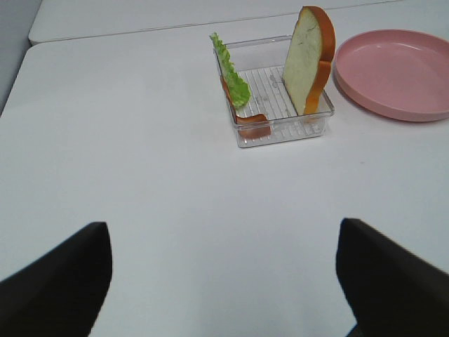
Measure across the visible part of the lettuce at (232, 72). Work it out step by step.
Real size: about 10.7 cm
Opposite edges: (221, 40), (244, 104)
Size in pixels = sqrt((244 - 221)^2 + (104 - 40)^2) = 68 px
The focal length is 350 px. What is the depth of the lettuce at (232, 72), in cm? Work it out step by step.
Distance = focal length * real size / size in pixels = 350 * 10.7 / 68 = 55.1 cm
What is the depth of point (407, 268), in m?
0.085
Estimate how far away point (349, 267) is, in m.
0.112
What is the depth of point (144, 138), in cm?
49.5
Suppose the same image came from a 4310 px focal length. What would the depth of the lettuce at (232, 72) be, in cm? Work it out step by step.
Distance = focal length * real size / size in pixels = 4310 * 10.7 / 68 = 678.2 cm
